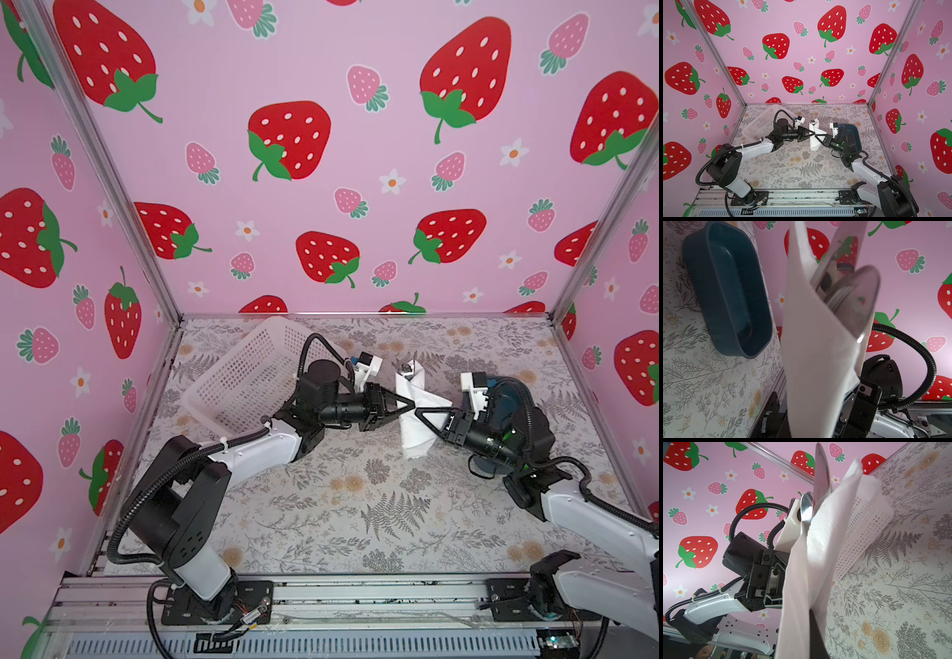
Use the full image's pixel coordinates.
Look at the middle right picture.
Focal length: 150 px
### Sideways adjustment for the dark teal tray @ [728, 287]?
178 mm left

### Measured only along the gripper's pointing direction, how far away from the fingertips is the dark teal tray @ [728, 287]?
305 mm

